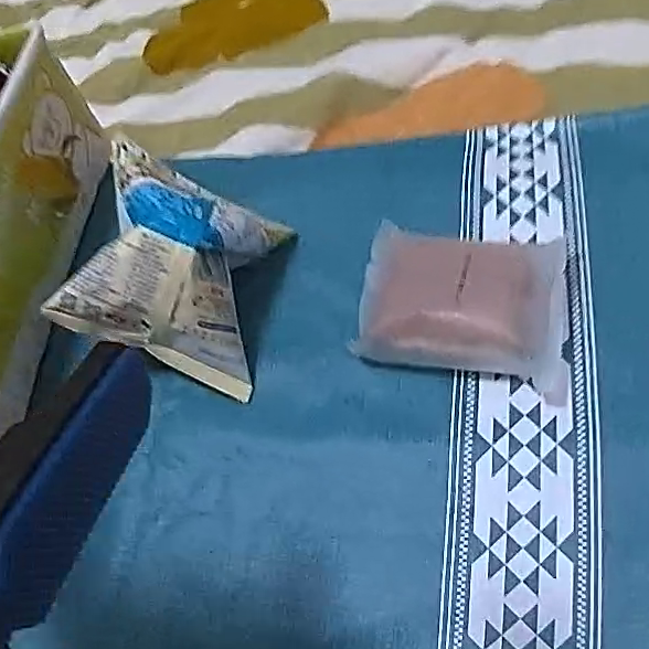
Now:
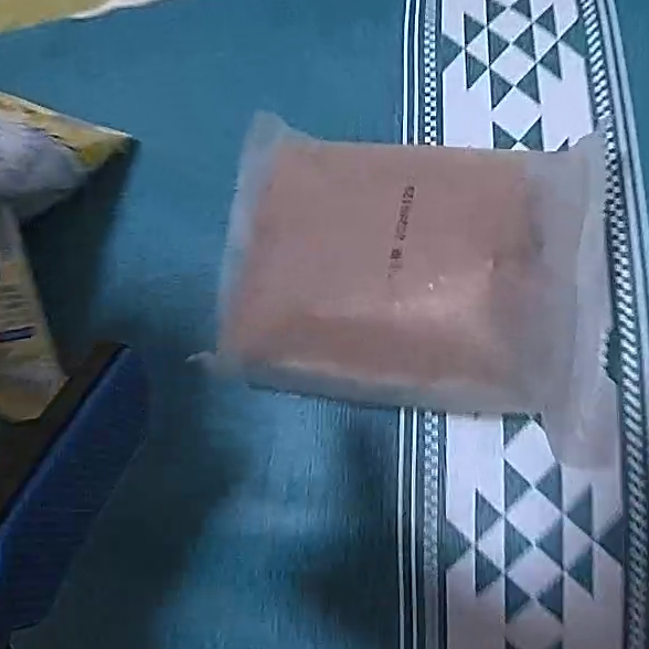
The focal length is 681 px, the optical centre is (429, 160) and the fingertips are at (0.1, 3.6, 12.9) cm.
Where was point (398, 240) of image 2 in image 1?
[463, 281]
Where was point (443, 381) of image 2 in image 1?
[484, 352]
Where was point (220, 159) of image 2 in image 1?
[354, 246]
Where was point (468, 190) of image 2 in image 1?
[498, 260]
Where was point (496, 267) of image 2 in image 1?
[512, 298]
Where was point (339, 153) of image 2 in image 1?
[430, 242]
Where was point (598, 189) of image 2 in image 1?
[563, 263]
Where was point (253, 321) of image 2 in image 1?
[380, 321]
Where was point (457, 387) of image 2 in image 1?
[492, 356]
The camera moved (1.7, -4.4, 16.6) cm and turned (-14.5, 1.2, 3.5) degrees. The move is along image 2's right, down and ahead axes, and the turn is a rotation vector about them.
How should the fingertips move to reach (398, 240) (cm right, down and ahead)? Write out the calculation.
In image 1: (463, 281)
Lens distortion: small
With the camera's turn undone = (463, 281) rotated by (14.5, -1.2, -3.5) degrees = (450, 106)
Parallax in y = 106 − 240 = -134 px
Pixels from centre = 106 − 160 = -54 px
Depth = (focal length × move down − pixels from centre × move ahead) / parallax = (681 × (-4.4) − (-54) × 16.6) / (-134) = (-2996.4 − (-896.4)) / (-134) = -2100 / (-134) = 15.7 cm
Right of the camera = (x − centre x) × depth / focal length = (398 − 429) × 15.7 / 681 = -0.7 cm
Down from the camera = (y − centre y) × depth / focal length = (240 − 160) × 15.7 / 681 = 1.8 cm
Offset = (right, down, depth) − fingertips = (-0.7, 1.8, 15.7) − (0.1, 3.6, 12.9) = (-0.8, -1.8, 2.8) cm
Between the fingers? no
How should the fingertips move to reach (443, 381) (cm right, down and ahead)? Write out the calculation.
In image 1: (484, 352)
Lens distortion: small
With the camera's turn undone = (484, 352) rotated by (14.5, -1.2, -3.5) degrees = (474, 172)
Parallax in y = 172 − 381 = -209 px
Pixels from centre = 172 − 160 = 12 px
Depth = (focal length × move down − pixels from centre × move ahead) / parallax = (681 × (-4.4) − 12 × 16.6) / (-209) = (-2996.4 − 199.2) / (-209) = -3195.6 / (-209) = 15.3 cm
Right of the camera ≈ 0.3 cm
Down from the camera ≈ 5.2 cm
Offset = (right, down, depth) − fingertips = (0.3, 5.2, 15.3) − (0.1, 3.6, 12.9) = (0.2, 1.6, 2.4) cm
Between the fingers? no
